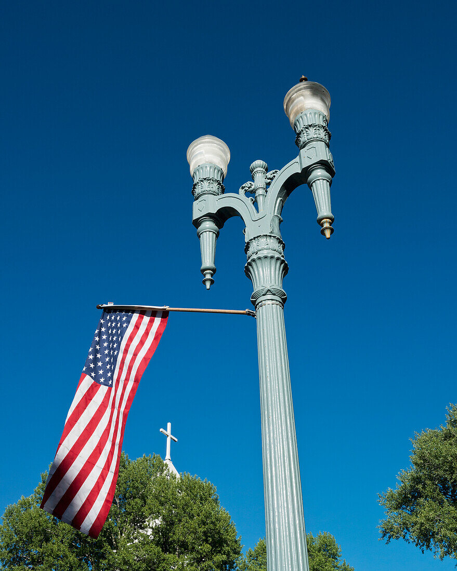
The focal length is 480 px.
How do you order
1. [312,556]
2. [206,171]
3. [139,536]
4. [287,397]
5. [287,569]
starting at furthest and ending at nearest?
[312,556]
[139,536]
[206,171]
[287,397]
[287,569]

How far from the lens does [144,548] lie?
61.8ft

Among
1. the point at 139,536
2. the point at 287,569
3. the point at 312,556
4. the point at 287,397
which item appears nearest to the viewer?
the point at 287,569

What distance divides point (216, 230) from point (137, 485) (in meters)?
18.7

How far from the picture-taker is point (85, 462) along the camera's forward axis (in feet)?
18.9

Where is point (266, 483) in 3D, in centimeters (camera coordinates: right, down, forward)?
(34, 173, 423)

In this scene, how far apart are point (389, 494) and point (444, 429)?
3893mm

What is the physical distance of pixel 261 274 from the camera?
547 centimetres

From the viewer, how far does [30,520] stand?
20.0 metres

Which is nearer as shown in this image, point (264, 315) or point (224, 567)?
point (264, 315)

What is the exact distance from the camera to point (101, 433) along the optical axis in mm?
5891

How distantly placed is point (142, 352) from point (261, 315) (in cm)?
195

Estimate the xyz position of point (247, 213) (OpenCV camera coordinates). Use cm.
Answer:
(23, -90, 599)

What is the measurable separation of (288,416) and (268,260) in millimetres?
1802

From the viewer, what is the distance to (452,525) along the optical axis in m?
19.1

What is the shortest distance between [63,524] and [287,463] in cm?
1920

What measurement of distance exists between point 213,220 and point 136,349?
77.6 inches

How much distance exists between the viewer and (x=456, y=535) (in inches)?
738

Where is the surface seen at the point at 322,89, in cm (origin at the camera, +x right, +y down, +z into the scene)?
(127, -267, 658)

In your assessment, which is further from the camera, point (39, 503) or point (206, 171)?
point (39, 503)

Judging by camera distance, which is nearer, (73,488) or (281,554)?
(281,554)

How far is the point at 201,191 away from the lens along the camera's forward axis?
6516 millimetres

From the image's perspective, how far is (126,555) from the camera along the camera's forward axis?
18.4 metres
